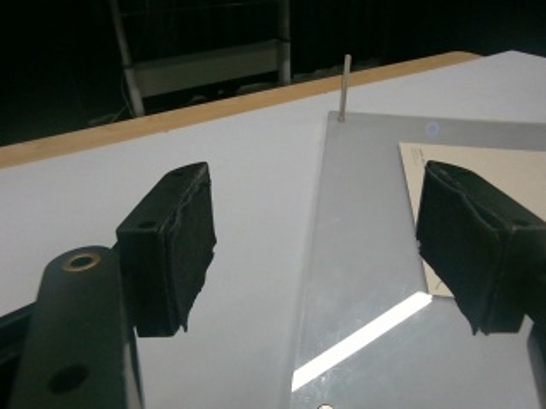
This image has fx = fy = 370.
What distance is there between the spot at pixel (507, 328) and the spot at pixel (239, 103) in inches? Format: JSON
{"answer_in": 18.0}

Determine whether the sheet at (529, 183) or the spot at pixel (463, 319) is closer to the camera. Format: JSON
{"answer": "spot at pixel (463, 319)"}

